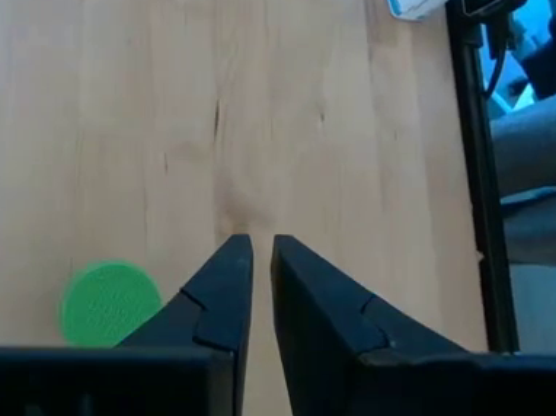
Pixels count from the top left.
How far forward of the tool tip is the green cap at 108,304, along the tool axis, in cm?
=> About 8.3 cm, forward only.
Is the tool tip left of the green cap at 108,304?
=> no
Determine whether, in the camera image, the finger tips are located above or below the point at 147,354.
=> In the camera image, the finger tips are above the point at 147,354.
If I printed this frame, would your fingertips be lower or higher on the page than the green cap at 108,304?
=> In the frame, the fingertips appear higher than the green cap at 108,304.
